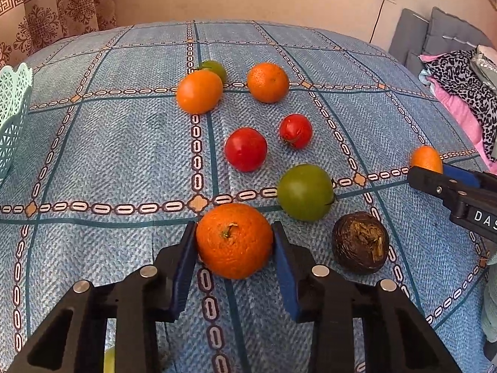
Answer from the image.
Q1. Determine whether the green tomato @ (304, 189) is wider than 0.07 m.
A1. no

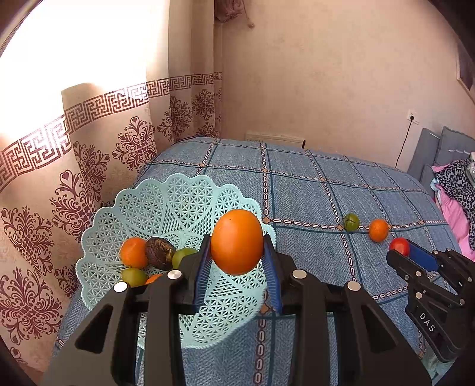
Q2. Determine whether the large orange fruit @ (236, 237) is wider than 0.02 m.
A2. yes

